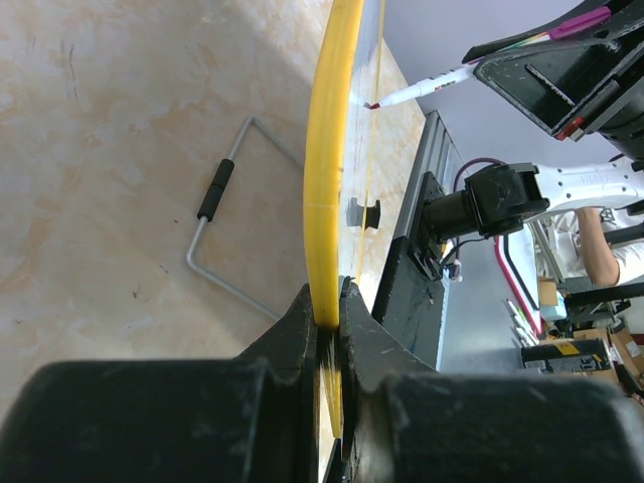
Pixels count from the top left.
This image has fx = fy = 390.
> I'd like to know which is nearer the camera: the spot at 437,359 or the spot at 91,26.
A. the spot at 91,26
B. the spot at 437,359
A
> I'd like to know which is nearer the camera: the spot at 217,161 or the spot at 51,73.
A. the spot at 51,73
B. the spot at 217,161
A
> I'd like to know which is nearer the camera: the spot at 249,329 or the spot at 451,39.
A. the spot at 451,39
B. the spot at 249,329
B
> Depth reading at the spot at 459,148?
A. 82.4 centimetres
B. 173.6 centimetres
A
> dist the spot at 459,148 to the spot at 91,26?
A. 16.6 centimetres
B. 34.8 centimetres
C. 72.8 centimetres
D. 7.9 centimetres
C
